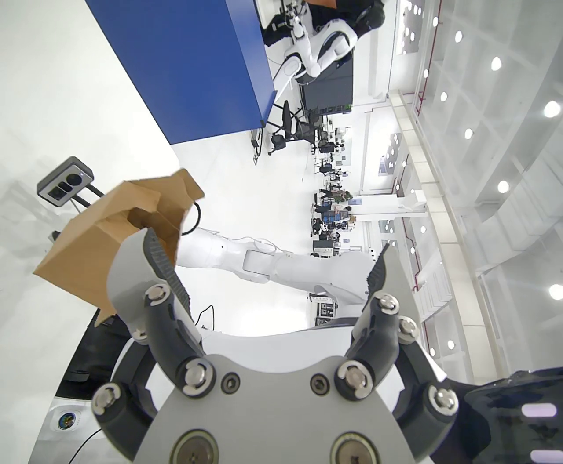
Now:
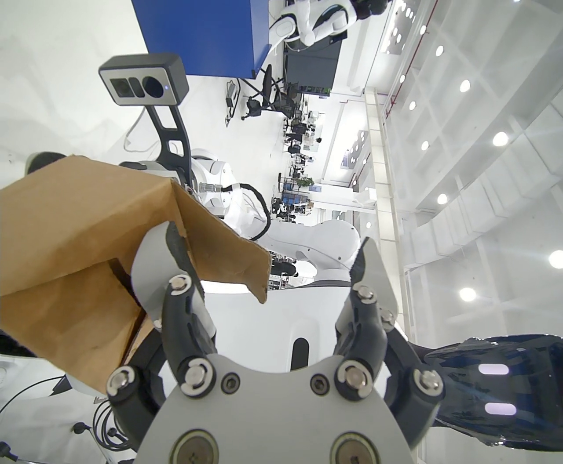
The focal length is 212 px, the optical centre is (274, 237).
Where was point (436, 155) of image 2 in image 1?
[484, 141]
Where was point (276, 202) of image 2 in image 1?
[316, 223]
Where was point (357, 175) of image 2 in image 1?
[399, 179]
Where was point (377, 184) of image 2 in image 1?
[423, 184]
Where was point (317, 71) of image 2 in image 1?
[334, 92]
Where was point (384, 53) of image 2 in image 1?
[400, 55]
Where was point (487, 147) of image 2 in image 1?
[540, 121]
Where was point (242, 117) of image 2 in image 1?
[268, 153]
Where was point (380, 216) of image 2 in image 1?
[434, 218]
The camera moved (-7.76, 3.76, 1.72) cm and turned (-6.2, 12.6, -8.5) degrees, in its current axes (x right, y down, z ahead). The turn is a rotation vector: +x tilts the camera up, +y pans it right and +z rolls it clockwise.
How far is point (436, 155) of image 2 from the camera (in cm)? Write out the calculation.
Match in image 1: (484, 141)
Lens distortion: too large to triangulate
Depth by eye ≈ 529.0 cm
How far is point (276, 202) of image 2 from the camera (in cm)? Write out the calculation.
Match in image 1: (316, 223)
Lens distortion: small
With the camera's turn undone = (316, 223) rotated by (6.2, -12.6, 8.5) degrees = (272, 203)
Parallax in x = 272 - 276 = -4 px, too small to triangulate
Depth by eye ≈ 700.8 cm
